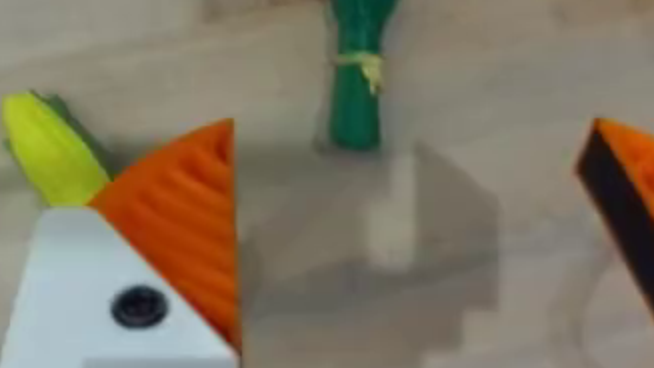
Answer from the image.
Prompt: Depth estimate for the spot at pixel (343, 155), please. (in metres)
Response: Approximately 0.391 m.

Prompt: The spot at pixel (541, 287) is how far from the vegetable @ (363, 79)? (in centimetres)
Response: approx 14.3 cm

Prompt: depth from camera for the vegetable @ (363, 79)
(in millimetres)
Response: That's 376 mm.

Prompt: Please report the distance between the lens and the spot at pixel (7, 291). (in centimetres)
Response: About 35.0 cm from the camera.

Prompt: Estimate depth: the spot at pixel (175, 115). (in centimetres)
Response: Close to 37.7 cm.

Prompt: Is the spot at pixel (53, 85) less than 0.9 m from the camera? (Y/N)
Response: Y

